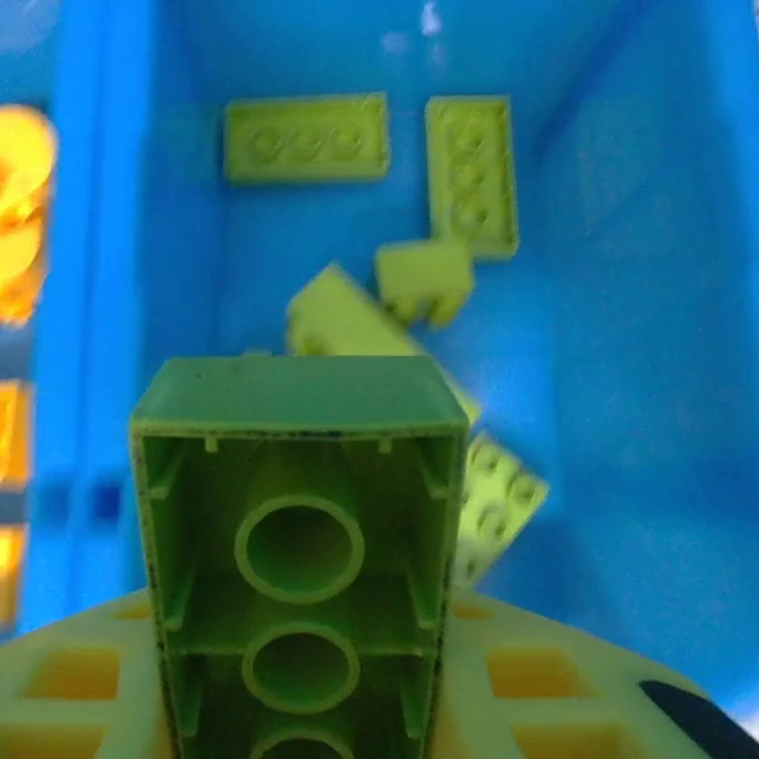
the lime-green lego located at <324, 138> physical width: 3 cm
